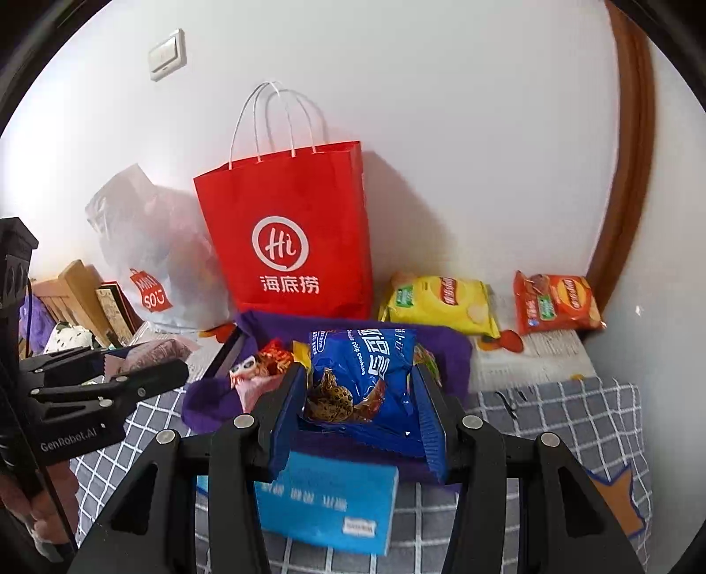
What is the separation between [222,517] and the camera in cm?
4.0

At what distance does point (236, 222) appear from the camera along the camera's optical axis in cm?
33.8

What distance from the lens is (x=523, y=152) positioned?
315mm

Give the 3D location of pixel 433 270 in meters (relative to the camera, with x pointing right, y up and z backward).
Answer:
(0.133, 0.054, -0.474)

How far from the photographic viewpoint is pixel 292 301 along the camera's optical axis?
1.345 feet

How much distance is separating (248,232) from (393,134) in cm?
24.8

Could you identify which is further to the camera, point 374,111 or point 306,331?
point 306,331

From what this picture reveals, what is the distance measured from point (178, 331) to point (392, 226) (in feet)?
1.474

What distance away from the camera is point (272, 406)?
0.084 metres

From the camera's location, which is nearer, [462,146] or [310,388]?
[310,388]

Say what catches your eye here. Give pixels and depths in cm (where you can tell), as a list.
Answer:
- wall switch (168, 55)
- blue cookie packet (366, 375): 11.1 cm

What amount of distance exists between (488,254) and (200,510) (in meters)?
0.572

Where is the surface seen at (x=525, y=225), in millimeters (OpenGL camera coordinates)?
(286, 130, -391)

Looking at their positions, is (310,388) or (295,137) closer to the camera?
(310,388)

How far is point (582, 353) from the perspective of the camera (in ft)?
1.123

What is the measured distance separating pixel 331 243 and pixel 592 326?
0.476 m

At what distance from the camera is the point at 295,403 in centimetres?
9.5

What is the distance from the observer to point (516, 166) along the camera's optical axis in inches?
13.10
